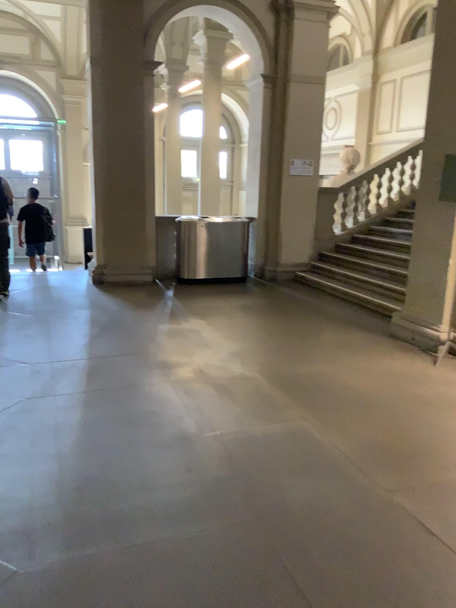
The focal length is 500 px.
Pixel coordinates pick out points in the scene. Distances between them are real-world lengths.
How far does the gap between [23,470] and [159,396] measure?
116cm

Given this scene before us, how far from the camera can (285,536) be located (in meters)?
2.21

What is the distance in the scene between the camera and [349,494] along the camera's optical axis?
2535 millimetres

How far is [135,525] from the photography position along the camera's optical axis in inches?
88.9

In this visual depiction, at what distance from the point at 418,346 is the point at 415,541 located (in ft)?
9.53

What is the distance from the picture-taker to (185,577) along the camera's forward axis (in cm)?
196

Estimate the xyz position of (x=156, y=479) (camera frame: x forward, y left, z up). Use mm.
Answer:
(2605, 363, -943)

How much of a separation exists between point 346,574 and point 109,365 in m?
2.69

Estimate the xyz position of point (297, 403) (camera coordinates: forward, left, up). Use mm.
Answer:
(3574, -495, -755)

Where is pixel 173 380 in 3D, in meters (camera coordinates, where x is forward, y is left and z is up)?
(3.95, 0.42, -0.65)

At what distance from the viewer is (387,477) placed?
8.84ft

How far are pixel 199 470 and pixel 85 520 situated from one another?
66cm

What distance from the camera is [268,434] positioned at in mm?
3125

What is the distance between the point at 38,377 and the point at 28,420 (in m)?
0.75

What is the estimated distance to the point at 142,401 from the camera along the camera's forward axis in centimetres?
354

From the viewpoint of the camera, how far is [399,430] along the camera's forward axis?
3.24 metres

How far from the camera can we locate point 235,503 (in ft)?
7.98
